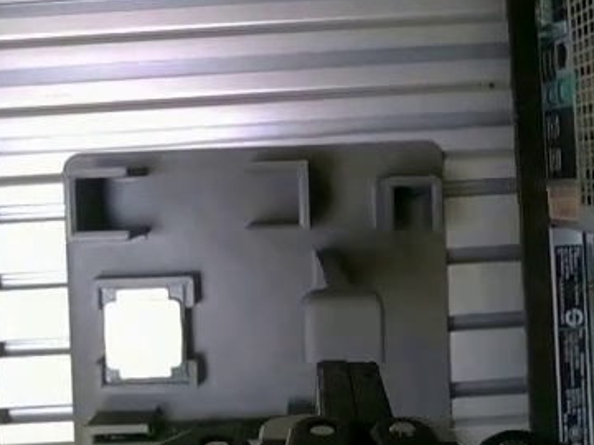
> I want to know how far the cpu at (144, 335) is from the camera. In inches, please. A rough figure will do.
14 inches.
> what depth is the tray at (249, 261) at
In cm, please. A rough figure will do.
37 centimeters.
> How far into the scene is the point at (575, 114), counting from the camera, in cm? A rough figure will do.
32 centimeters.
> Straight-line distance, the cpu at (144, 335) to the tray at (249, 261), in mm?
71 millimeters.
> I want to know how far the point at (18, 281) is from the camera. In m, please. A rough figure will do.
0.38 meters.
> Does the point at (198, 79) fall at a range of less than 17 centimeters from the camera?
No.
